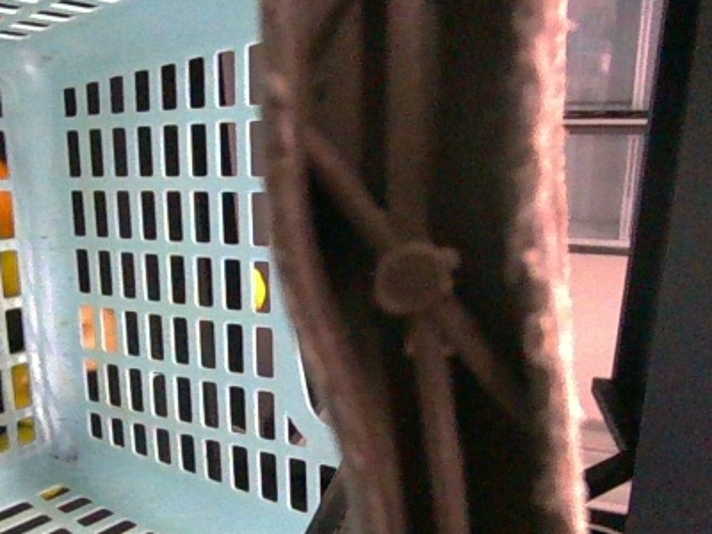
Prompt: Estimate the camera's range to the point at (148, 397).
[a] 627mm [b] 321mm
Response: b

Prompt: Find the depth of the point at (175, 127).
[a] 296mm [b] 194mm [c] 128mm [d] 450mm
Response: a

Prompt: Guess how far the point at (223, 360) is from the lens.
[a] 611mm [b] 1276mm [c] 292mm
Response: c

